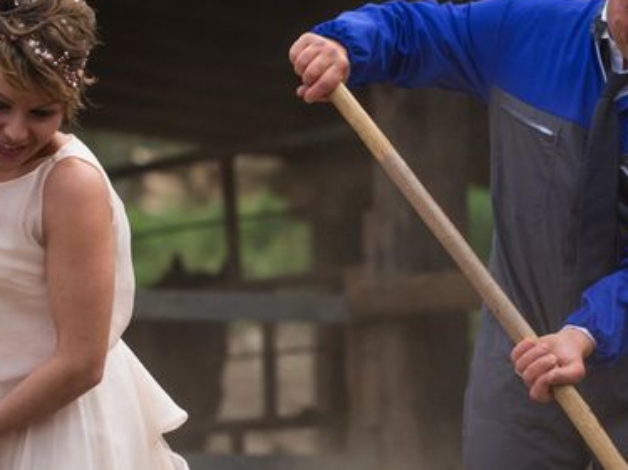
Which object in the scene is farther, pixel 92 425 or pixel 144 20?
pixel 144 20

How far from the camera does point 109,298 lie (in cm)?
317

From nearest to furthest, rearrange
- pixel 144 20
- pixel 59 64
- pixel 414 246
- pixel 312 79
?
1. pixel 59 64
2. pixel 312 79
3. pixel 414 246
4. pixel 144 20

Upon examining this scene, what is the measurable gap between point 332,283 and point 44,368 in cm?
613

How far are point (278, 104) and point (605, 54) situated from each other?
7.38 m

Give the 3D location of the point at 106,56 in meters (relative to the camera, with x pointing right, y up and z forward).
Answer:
(-1.22, 1.06, 10.05)

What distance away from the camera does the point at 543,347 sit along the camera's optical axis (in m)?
3.58

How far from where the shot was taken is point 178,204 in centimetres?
3539

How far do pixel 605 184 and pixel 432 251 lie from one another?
9.29 feet

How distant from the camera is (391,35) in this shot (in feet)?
13.1

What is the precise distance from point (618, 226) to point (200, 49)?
21.2 ft

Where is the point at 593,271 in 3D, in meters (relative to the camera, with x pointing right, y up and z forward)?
(0.65, -0.09, 3.91)

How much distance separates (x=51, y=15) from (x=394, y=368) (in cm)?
369

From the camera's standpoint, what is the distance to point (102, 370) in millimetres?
3203

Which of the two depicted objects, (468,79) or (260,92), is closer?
(468,79)

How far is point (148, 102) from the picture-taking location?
37.4 ft

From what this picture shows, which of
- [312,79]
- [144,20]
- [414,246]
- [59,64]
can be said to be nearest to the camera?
[59,64]

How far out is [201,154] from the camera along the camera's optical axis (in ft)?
31.4

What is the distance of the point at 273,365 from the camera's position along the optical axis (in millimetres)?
9963

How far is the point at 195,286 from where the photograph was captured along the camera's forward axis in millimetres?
9657

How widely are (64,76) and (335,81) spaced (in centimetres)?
84

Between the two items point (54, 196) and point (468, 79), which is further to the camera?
point (468, 79)

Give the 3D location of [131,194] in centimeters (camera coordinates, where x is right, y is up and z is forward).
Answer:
(-333, 73, 3107)
